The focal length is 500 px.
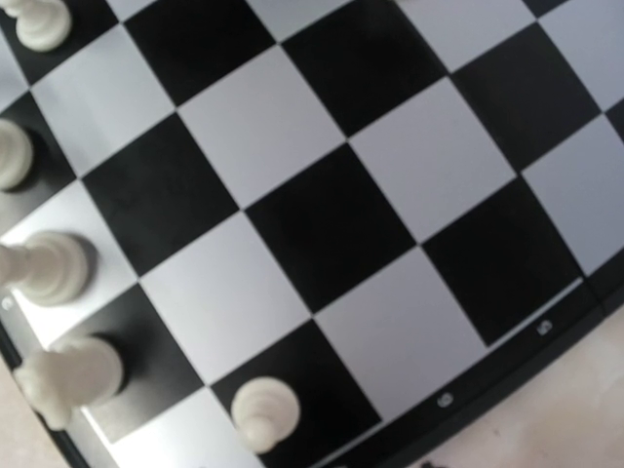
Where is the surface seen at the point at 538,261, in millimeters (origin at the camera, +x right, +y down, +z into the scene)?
(59, 7, 120)

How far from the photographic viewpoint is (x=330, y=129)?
123 millimetres

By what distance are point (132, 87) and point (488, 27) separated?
0.10m

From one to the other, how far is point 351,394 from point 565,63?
0.346ft

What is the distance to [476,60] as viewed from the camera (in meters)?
0.12

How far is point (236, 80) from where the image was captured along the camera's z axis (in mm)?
124

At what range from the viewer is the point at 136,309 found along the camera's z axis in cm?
12.1

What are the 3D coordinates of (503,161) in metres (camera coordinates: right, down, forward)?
(0.050, -0.019, 0.122)

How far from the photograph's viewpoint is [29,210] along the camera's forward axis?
0.12 metres

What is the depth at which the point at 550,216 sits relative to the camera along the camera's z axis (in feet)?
0.40

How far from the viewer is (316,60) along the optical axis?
0.408ft

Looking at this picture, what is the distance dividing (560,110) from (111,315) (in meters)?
0.13

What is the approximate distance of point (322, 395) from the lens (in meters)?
0.12

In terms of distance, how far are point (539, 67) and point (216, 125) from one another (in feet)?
0.29

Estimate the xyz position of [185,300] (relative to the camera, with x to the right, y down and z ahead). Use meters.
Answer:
(-0.030, 0.016, 0.121)

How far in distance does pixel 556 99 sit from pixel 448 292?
60 millimetres

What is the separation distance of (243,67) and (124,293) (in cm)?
6.5

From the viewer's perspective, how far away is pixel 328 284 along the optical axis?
0.12 meters
